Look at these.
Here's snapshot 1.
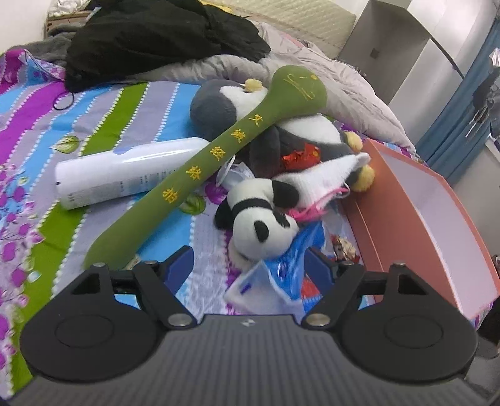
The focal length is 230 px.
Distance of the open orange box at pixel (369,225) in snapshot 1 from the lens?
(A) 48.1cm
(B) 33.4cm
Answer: B
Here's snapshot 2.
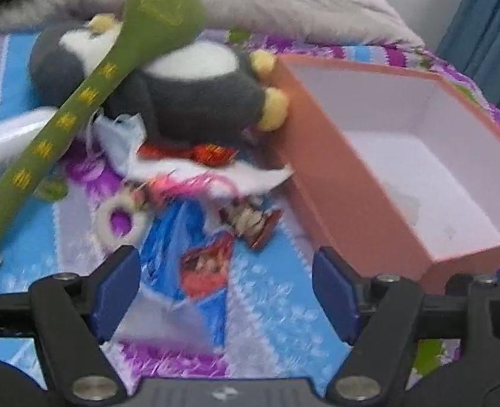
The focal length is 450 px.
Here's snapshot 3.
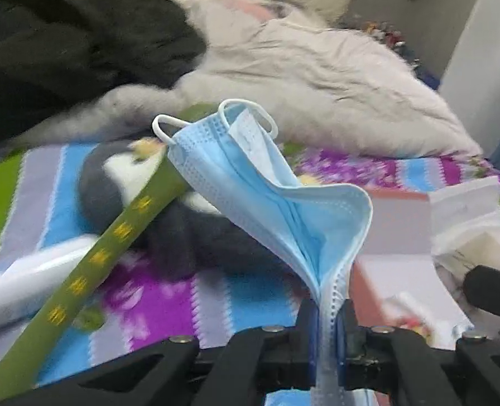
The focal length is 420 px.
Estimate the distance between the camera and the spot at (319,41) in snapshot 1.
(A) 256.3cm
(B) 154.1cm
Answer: B
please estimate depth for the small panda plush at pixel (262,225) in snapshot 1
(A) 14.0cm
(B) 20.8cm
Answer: B
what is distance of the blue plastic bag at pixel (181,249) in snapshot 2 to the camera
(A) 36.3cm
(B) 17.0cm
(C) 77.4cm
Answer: A
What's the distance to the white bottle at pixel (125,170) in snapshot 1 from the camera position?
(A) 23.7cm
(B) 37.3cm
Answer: A
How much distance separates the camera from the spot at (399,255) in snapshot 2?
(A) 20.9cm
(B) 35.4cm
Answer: B
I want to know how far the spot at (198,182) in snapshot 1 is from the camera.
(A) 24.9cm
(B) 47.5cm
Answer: A
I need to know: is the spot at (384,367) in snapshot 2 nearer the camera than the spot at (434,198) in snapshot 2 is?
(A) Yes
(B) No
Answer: A
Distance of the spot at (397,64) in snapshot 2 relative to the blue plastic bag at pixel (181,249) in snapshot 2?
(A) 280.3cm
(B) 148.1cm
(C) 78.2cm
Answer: C
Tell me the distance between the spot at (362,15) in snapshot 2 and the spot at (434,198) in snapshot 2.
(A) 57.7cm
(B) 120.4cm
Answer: A
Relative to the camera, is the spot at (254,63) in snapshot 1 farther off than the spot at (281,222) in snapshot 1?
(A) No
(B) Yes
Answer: B
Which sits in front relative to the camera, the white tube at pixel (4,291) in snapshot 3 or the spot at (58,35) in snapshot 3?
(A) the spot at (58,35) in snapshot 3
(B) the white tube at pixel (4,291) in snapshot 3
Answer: B
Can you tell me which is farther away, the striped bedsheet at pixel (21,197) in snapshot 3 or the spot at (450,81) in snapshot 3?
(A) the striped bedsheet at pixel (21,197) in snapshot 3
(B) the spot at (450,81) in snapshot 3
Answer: B
